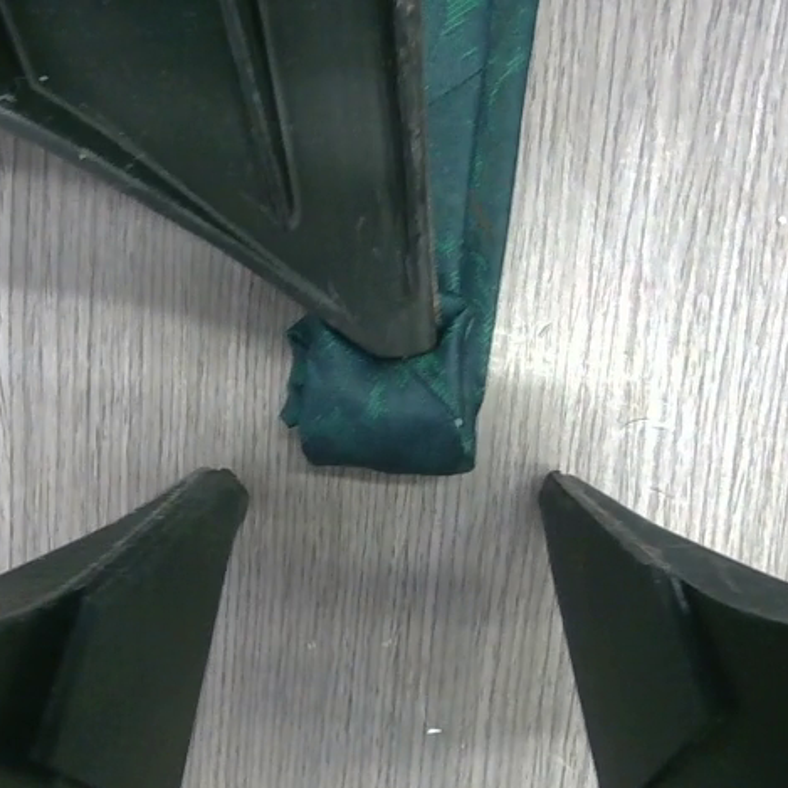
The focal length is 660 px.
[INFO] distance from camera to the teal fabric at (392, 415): 13.4 centimetres
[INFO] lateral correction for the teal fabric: right 0.1 centimetres
